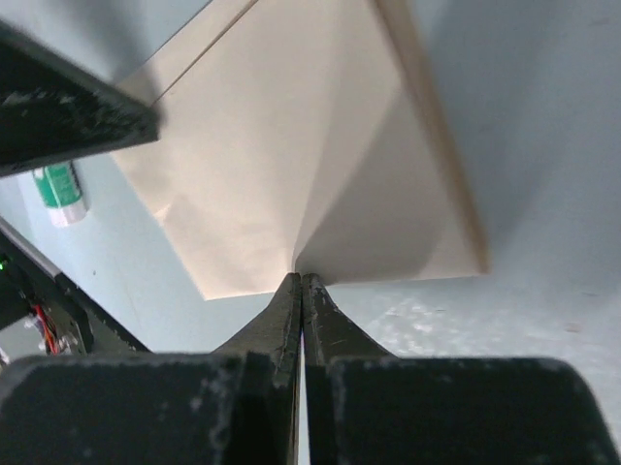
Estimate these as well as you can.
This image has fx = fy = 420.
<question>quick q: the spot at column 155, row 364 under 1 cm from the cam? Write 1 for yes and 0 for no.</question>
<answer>0</answer>
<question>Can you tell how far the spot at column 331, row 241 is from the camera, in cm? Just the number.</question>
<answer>13.5</answer>
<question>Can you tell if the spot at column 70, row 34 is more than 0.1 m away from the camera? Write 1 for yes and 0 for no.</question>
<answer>1</answer>
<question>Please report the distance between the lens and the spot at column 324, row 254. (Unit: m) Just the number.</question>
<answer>0.140</answer>
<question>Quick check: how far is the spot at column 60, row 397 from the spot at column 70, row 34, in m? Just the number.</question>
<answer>0.191</answer>
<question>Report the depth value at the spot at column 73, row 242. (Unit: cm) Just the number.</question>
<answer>28.2</answer>
